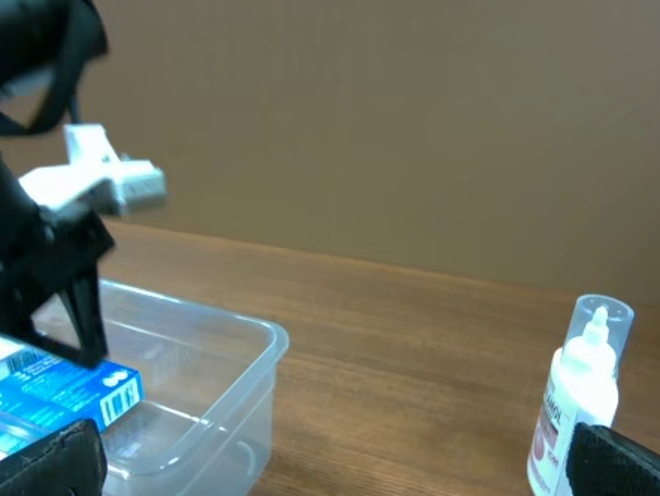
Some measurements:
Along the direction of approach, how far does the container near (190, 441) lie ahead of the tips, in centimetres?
9.3 centimetres
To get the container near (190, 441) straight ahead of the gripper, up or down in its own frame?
down
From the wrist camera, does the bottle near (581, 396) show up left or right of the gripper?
right
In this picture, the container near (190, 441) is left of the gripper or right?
left
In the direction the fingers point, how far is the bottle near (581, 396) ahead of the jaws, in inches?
5.6 inches
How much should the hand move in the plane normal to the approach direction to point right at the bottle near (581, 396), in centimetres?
right 12.7 centimetres, down 10.4 centimetres
